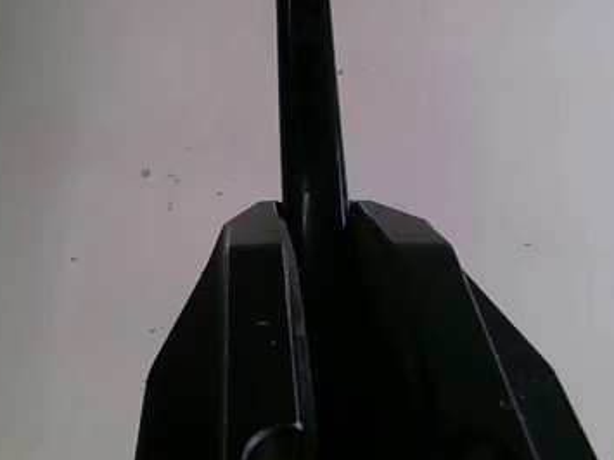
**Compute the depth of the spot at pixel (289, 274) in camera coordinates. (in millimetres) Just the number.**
76

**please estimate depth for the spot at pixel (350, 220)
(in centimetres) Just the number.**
9

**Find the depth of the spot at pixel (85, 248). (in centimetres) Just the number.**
15

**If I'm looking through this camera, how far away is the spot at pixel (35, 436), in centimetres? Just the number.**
14

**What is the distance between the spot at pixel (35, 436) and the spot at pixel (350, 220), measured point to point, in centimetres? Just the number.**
9

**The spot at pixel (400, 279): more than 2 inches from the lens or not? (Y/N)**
Y

